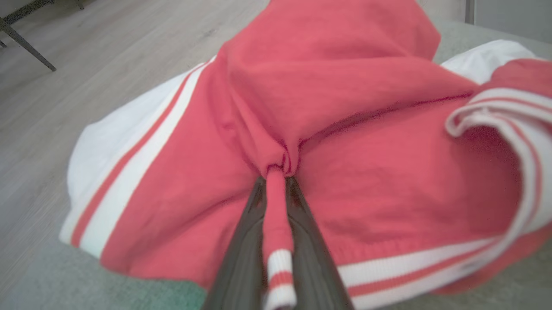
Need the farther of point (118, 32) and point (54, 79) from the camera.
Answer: Point (118, 32).
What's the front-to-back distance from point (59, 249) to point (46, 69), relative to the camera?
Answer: 13.8 inches.
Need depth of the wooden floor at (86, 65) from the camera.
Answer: 31.9 inches.
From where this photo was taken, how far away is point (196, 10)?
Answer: 39.0 inches.
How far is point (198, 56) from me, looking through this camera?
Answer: 31.9 inches.
